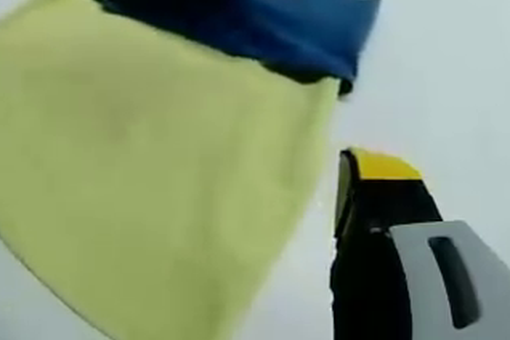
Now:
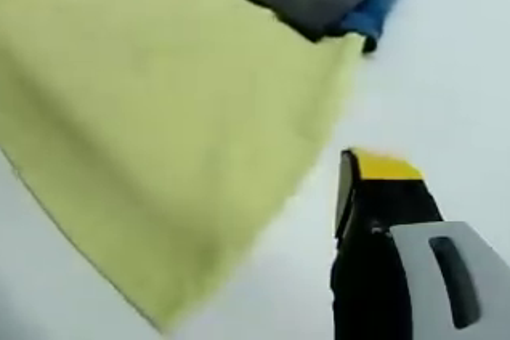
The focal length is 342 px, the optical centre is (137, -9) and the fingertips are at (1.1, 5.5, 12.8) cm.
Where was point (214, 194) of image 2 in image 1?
[207, 251]
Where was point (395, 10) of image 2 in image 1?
[367, 49]
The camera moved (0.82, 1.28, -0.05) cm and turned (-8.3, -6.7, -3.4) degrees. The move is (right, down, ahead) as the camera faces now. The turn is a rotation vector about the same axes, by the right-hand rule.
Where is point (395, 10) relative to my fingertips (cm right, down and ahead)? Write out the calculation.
Match in image 1: (367, 49)
Lens distortion: too large to triangulate
Estimated depth ≈ 25.0 cm
Right of the camera ≈ 23.8 cm
Down from the camera ≈ 1.7 cm
From the fingertips = (right, down, depth) − fingertips = (23.8, 1.7, 25.0) − (1.1, 5.5, 12.8) = (22.7, -3.8, 12.2) cm
Would closing now pinch that exact spot? no
